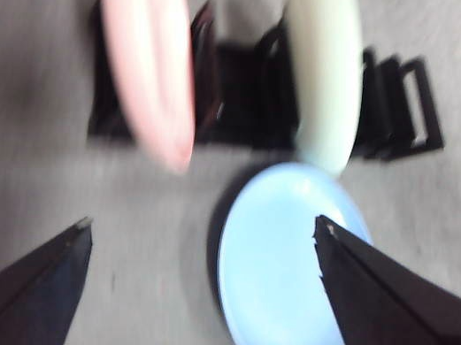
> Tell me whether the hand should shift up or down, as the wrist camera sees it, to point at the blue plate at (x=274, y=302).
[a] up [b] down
b
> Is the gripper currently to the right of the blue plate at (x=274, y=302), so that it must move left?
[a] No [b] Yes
a
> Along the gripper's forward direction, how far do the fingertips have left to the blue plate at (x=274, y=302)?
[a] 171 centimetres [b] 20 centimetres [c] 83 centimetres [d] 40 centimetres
b
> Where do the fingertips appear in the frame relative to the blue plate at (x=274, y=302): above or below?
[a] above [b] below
a
